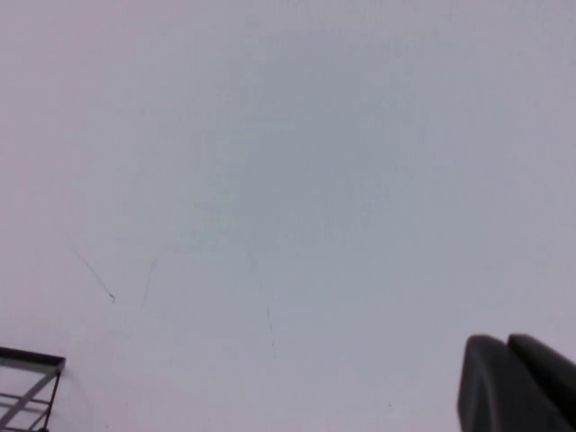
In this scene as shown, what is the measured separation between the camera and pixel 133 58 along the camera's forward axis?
0.605m

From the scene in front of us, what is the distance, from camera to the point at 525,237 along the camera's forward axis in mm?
621

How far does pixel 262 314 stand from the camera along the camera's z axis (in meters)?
0.630

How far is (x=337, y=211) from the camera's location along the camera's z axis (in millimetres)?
620

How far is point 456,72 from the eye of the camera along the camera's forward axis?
1.987 ft

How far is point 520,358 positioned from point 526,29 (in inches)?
23.49

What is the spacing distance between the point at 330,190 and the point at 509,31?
10.21 inches

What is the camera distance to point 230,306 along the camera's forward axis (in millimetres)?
630

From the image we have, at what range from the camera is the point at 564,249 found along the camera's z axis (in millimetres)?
623

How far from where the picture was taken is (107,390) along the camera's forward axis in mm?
636

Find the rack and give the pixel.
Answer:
(26, 365)

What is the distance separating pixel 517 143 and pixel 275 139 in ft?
0.884

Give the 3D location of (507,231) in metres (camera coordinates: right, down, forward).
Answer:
(0.249, 0.004, 0.621)

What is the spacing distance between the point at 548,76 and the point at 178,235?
1.467 ft

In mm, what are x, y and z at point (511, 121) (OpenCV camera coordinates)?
(250, -118, 610)
